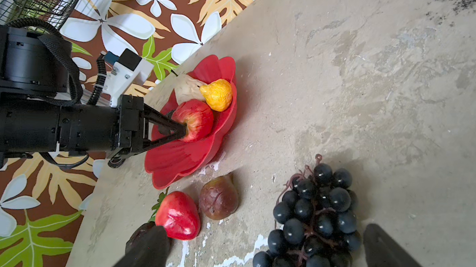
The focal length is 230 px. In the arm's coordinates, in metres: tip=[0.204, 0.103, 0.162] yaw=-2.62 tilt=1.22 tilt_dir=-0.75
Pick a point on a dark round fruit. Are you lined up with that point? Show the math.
Dark round fruit: pixel (338, 195)
Where the gripper would land if lowered straight down: (376, 264)
Error right in the picture ~ -0.004 m
Error up in the picture ~ 0.045 m
Picture right, in the arm's axes = (cos(yaw), sin(yaw)) = (cos(-2.62), sin(-2.62)) = (-0.867, -0.498)
Picture up, in the arm's axes = (-sin(yaw), cos(yaw)) = (0.498, -0.867)
Move = error right * picture right + error up * picture up = -0.004 * (-0.867, -0.498) + 0.045 * (0.498, -0.867) = (0.026, -0.037) m
New position = tip + move = (0.204, 0.103) + (0.026, -0.037) = (0.230, 0.066) m
Distance to move = sqrt(0.026**2 + (-0.037)**2) = 0.045 m
Lined up (within 0.02 m)? 0.045 >= 0.02, so no
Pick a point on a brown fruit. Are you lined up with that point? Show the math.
Brown fruit: pixel (217, 196)
Where the gripper would land if lowered straight down: (376, 264)
Error right in the picture ~ -0.160 m
Error up in the picture ~ 0.076 m
Picture right, in the arm's axes = (cos(yaw), sin(yaw)) = (cos(-2.62), sin(-2.62)) = (-0.867, -0.498)
Picture up, in the arm's axes = (-sin(yaw), cos(yaw)) = (0.498, -0.867)
Move = error right * picture right + error up * picture up = -0.160 * (-0.867, -0.498) + 0.076 * (0.498, -0.867) = (0.177, 0.014) m
New position = tip + move = (0.204, 0.103) + (0.177, 0.014) = (0.381, 0.117) m
Distance to move = sqrt(0.177**2 + 0.014**2) = 0.178 m
Lined up (within 0.02 m)? 0.178 >= 0.02, so no
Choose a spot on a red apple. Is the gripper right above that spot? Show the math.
Red apple: pixel (193, 114)
Where the gripper would land if lowered straight down: (376, 264)
Error right in the picture ~ -0.218 m
Error up in the picture ~ 0.212 m
Picture right, in the arm's axes = (cos(yaw), sin(yaw)) = (cos(-2.62), sin(-2.62)) = (-0.867, -0.498)
Picture up, in the arm's axes = (-sin(yaw), cos(yaw)) = (0.498, -0.867)
Move = error right * picture right + error up * picture up = -0.218 * (-0.867, -0.498) + 0.212 * (0.498, -0.867) = (0.295, -0.075) m
New position = tip + move = (0.204, 0.103) + (0.295, -0.075) = (0.499, 0.028) m
Distance to move = sqrt(0.295**2 + (-0.075)**2) = 0.304 m
Lined up (within 0.02 m)? 0.304 >= 0.02, so no
